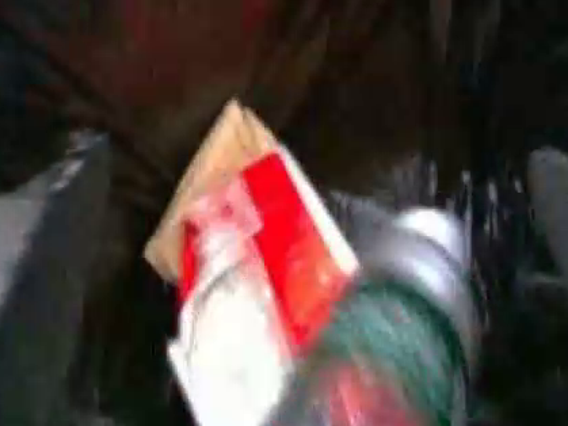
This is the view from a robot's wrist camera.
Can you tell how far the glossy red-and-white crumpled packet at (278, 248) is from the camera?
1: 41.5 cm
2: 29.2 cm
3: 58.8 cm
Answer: 2
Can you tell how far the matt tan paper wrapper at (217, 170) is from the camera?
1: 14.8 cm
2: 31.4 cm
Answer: 2
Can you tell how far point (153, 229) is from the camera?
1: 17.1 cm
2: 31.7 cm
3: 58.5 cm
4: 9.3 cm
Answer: 2
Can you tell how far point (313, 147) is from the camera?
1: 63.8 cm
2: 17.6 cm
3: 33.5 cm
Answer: 3
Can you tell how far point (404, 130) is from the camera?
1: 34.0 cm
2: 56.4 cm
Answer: 1
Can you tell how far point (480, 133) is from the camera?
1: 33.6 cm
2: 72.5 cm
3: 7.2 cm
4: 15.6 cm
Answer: 1
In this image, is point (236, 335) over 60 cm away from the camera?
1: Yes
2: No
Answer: 2
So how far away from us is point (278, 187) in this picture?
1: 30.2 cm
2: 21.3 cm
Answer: 1
